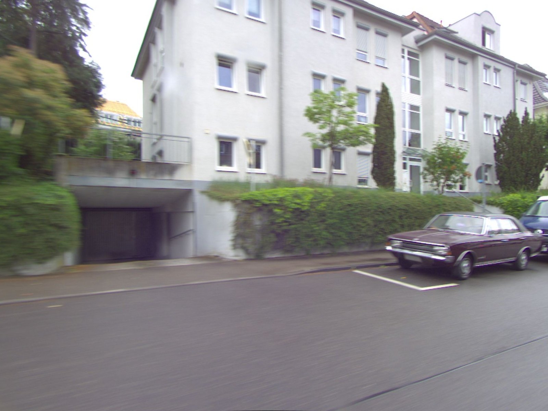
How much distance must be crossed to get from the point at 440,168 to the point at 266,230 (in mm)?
8311

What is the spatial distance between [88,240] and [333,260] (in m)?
13.0

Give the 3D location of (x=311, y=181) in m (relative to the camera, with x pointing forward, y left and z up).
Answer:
(11.07, -1.22, 0.75)

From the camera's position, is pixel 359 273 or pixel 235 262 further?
pixel 235 262

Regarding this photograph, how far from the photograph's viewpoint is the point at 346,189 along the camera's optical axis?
1043 centimetres

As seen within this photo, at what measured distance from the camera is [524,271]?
820 centimetres

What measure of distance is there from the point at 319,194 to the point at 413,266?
125 inches

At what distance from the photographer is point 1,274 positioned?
249 inches

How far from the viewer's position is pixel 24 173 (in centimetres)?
842

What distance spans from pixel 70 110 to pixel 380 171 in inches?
411

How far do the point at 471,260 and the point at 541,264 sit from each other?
3.30 metres

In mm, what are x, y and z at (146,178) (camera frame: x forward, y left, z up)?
(10860, 4124, 838)

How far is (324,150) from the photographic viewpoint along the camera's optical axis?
1405 centimetres

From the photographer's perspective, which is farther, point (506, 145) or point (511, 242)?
point (506, 145)

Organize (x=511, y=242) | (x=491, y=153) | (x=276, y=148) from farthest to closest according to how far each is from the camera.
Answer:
(x=491, y=153) > (x=276, y=148) > (x=511, y=242)

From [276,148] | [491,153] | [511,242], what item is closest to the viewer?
[511,242]

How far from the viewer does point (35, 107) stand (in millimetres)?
7208

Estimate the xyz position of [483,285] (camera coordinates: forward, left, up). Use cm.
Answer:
(670, -413, -152)

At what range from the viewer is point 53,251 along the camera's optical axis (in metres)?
6.81

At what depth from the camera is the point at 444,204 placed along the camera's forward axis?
12.5 m

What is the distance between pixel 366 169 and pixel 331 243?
6.73m

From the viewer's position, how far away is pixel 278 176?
36.5ft

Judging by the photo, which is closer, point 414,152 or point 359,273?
point 359,273
